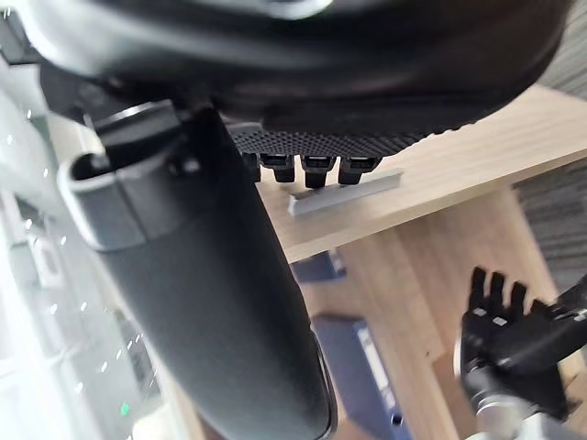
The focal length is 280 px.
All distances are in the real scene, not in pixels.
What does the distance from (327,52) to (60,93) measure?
45 mm

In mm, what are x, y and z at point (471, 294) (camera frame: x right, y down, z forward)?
(221, 93, 354)

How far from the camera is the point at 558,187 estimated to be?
0.62 metres

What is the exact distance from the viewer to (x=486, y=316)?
329mm

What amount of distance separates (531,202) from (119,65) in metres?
0.87

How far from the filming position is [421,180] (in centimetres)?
20.2

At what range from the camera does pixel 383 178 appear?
0.632 feet

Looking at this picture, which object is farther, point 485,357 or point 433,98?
point 485,357

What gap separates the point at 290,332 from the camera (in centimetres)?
6.1

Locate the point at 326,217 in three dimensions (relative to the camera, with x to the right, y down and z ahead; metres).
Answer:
(0.017, -0.003, 0.173)

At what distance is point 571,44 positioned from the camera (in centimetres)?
53.5

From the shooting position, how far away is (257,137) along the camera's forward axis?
0.07 m

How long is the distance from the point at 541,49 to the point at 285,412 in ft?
0.29

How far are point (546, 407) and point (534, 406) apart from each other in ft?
0.04

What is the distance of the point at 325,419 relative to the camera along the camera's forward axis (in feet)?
0.24

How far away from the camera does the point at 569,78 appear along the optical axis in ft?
1.82

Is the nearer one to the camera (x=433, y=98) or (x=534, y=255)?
(x=433, y=98)

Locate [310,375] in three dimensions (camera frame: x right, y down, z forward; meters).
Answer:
(0.003, 0.037, 0.066)

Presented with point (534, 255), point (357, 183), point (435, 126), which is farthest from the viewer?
point (534, 255)

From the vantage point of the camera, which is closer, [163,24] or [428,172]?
[163,24]

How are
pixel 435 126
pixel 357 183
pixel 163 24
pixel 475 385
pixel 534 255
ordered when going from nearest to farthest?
pixel 163 24 → pixel 435 126 → pixel 357 183 → pixel 475 385 → pixel 534 255

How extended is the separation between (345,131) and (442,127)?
0.073 feet
